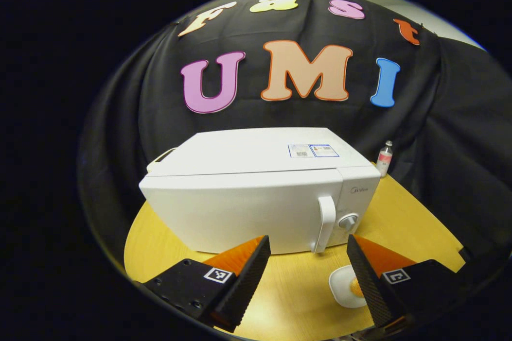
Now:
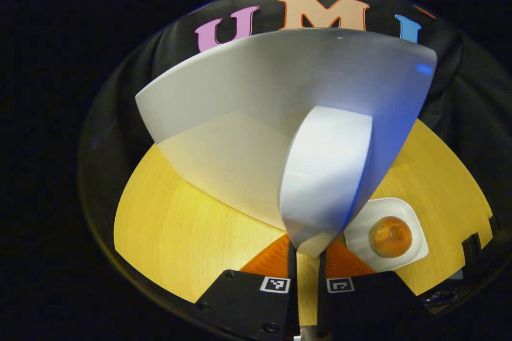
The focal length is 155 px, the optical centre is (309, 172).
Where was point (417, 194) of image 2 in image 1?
hidden
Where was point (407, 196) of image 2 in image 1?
hidden
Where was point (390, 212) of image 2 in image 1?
hidden
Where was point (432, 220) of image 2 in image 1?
hidden
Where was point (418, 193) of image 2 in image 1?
hidden
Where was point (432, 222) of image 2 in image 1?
hidden
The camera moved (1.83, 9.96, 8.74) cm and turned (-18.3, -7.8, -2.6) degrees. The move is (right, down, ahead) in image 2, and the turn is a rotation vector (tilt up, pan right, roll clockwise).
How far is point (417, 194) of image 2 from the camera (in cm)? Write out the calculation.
In image 1: hidden, so can't triangulate
Depth ≈ 27.3 cm
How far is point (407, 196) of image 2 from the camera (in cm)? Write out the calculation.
In image 1: hidden, so can't triangulate
Depth ≈ 27.0 cm
